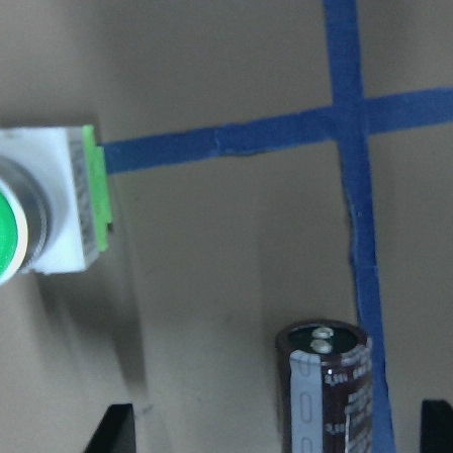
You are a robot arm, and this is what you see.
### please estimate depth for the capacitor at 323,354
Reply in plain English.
About 13.9 cm.

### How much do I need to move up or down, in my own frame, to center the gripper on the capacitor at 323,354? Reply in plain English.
Roughly 2.7 cm up.

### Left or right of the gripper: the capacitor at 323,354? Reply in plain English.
Right, judging by the image.

